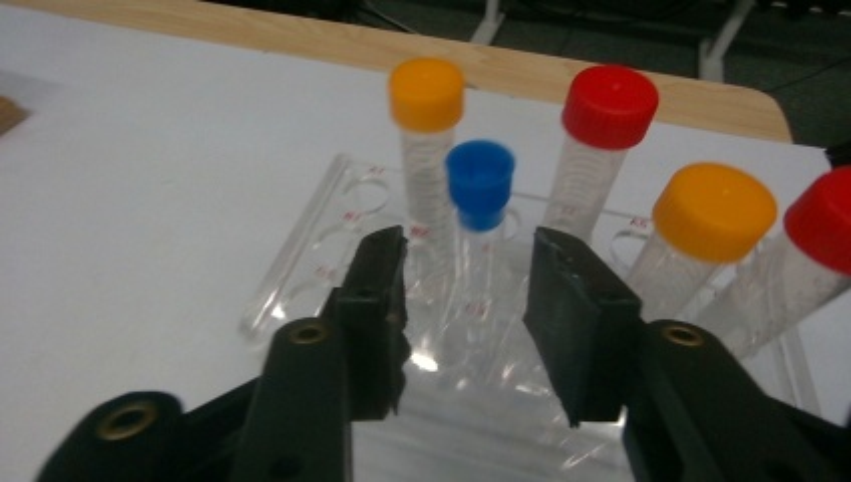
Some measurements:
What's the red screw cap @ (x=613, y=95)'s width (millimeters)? 20 mm.
